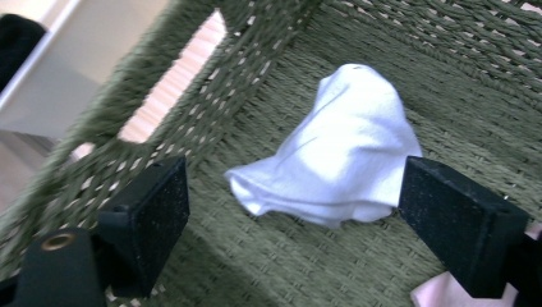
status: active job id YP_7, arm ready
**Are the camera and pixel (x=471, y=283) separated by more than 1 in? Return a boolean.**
true

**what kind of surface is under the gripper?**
a green woven basket

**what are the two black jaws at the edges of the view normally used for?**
they're used for gripping and picking things up.

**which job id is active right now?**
the active job id is YP_7.

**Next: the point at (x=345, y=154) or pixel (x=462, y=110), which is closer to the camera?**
the point at (x=345, y=154)

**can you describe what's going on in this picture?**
a crumpled white piece of cloth is lying in a green woven basket, between the two black jaws of a gripper. part of something pale pink shows in the lower right corner. outside the basket, the top left is blurry, with a pale surface and something dark.

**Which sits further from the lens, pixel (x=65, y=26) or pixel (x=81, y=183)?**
pixel (x=65, y=26)

